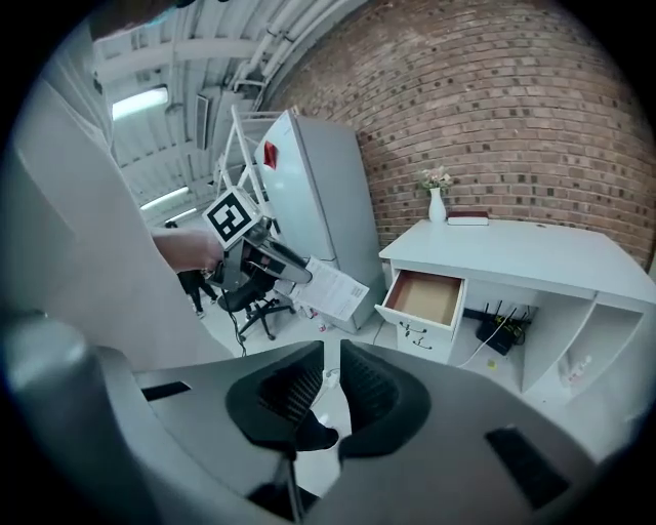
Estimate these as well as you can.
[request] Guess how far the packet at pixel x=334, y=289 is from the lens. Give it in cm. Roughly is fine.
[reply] 30
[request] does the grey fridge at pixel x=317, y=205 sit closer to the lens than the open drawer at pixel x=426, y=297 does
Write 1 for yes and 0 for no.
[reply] 0
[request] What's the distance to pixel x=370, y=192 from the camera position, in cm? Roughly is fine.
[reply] 124
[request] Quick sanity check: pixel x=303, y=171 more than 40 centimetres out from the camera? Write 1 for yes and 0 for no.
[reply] 1
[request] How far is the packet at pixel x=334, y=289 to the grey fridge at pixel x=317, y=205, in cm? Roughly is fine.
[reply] 67
